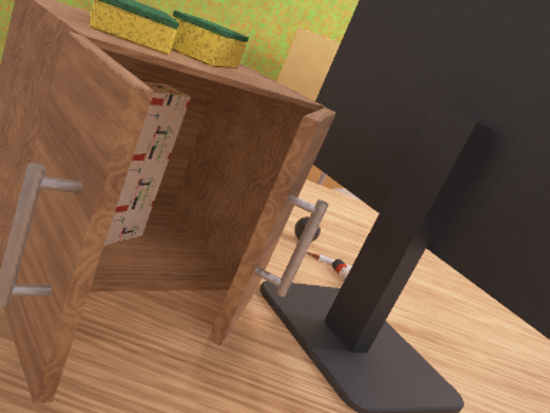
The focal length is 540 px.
| estimated depth of the monitor located at (512, 178) | 0.515 m |
| nearer of the sponge located at (132, 22) and the spot at (325, 379) | the sponge located at (132, 22) |
| real distance the monitor located at (512, 178) to the sponge located at (132, 22) | 0.367 m |
